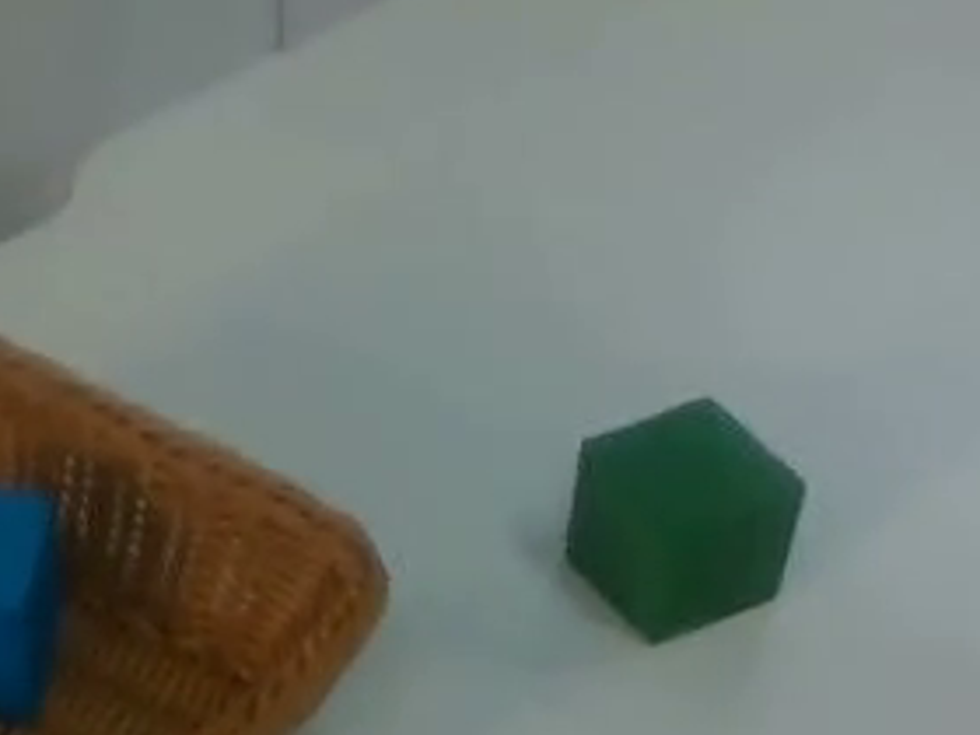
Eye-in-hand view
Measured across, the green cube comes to 0.07 m.
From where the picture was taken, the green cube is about 0.64 m away.
